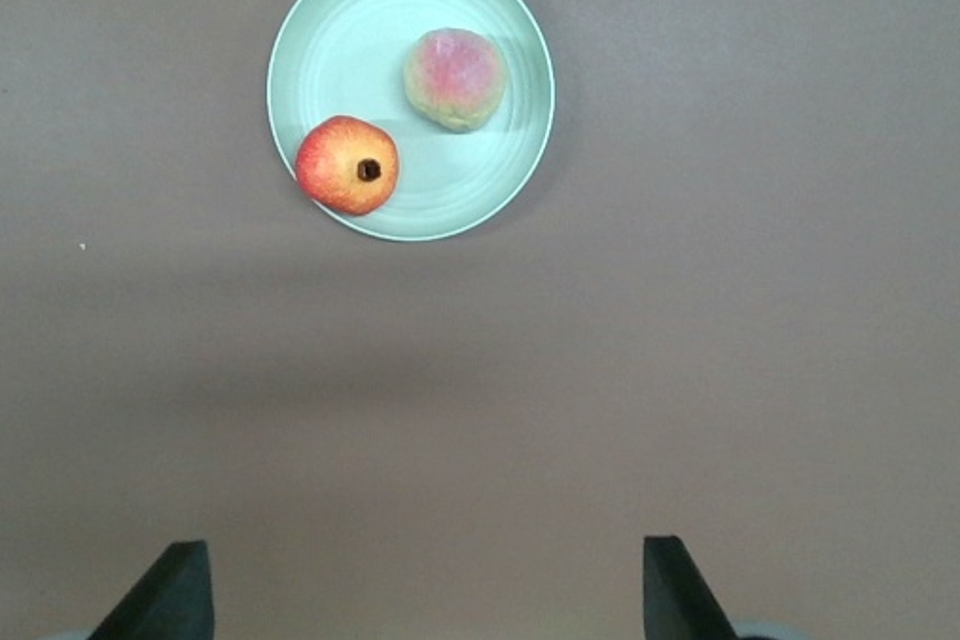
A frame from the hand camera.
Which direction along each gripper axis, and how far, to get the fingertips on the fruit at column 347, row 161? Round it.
Left by 0.08 metres, then up by 0.10 metres, then forward by 0.38 metres.
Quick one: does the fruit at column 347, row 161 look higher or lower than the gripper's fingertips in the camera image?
Higher.
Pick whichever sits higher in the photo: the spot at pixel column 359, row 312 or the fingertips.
The spot at pixel column 359, row 312.
